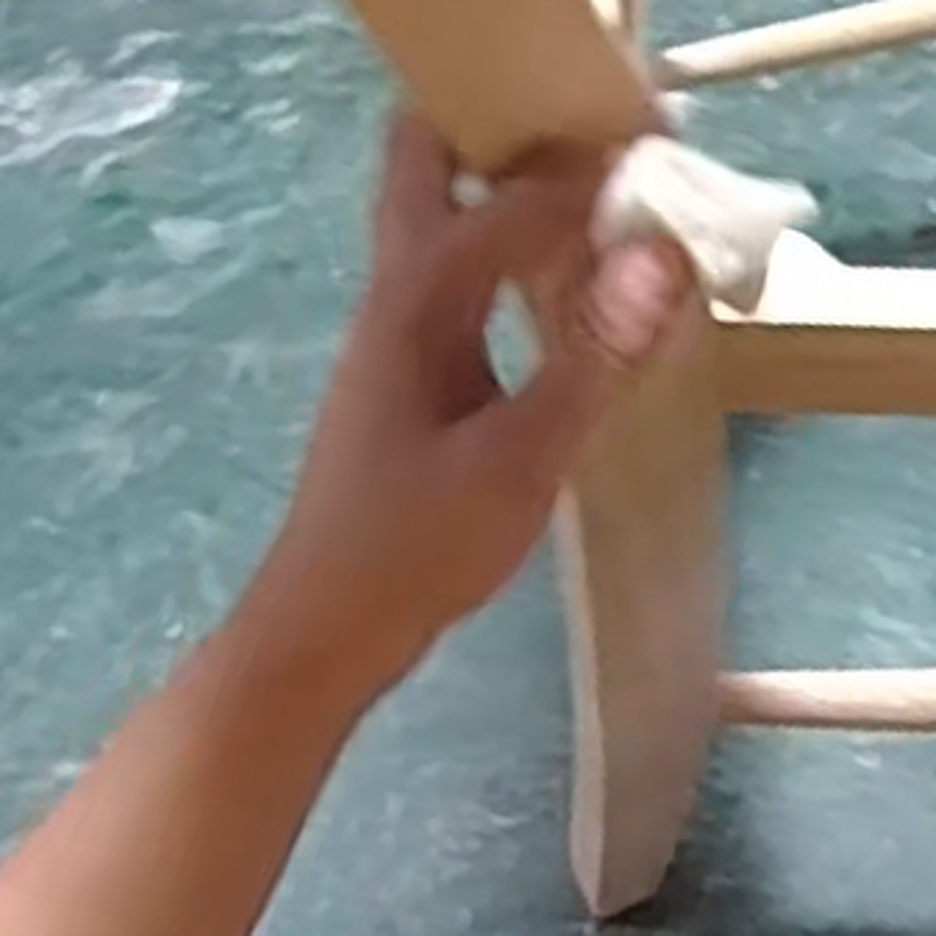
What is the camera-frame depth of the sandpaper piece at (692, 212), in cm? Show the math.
Edges: (610, 171), (775, 251)
True size across the line of sight ≈ 3.9 cm
Size in the image = √((775 − 610)² + (251 − 171)²) = 183 px
Focal length ≈ 1830 px
Distance = focal length × true size ÷ size in the image = 1830 × 3.9 ÷ 183 = 39.0 cm
